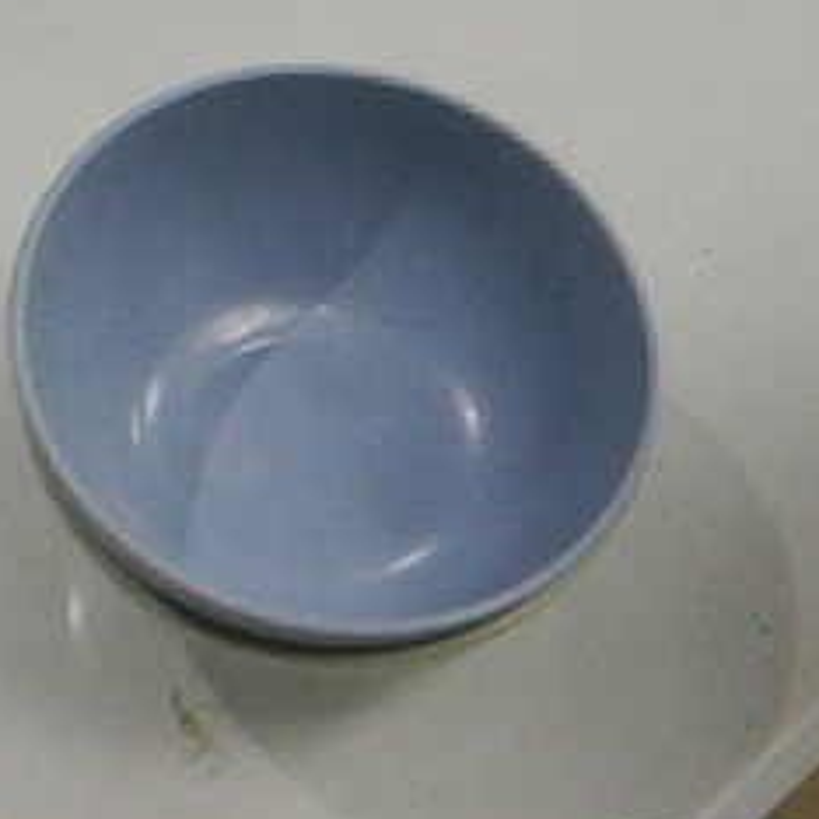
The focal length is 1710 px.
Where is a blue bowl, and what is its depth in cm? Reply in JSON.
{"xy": [334, 351], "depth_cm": 40.8}
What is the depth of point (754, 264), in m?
0.448
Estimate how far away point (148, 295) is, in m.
0.388
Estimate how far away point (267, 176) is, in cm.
39.2
